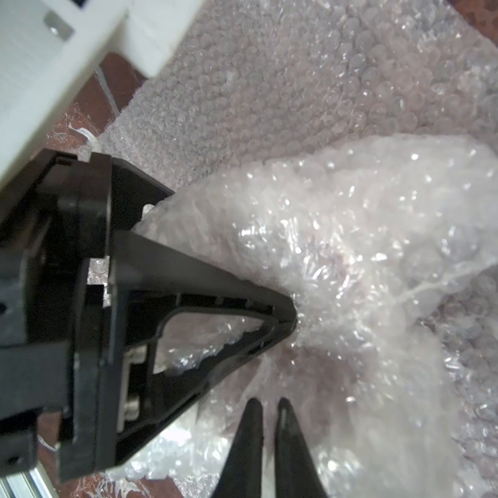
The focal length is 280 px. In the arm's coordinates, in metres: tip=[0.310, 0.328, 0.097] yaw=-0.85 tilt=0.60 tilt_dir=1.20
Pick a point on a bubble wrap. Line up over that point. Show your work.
Bubble wrap: pixel (285, 78)
Going straight down, the gripper lands at: (310, 345)
Gap right in the image ≈ -0.015 m
Gap up in the image ≈ 0.165 m
Image right, in the arm's axes = (cos(yaw), sin(yaw)) = (cos(-0.85), sin(-0.85)) = (0.660, -0.751)
Image up, in the arm's axes = (-sin(yaw), cos(yaw)) = (0.751, 0.660)
Move = gap right · image right + gap up · image up = -0.015 · (0.660, -0.751) + 0.165 · (0.751, 0.660) = (0.114, 0.120) m
Goal = tip + move = (0.310, 0.328) + (0.114, 0.120) = (0.424, 0.448) m
Distance to move = √(0.114² + 0.120²) = 0.166 m
Lined up to begin with (within 0.02 m)? 0.166 ≥ 0.02, so no
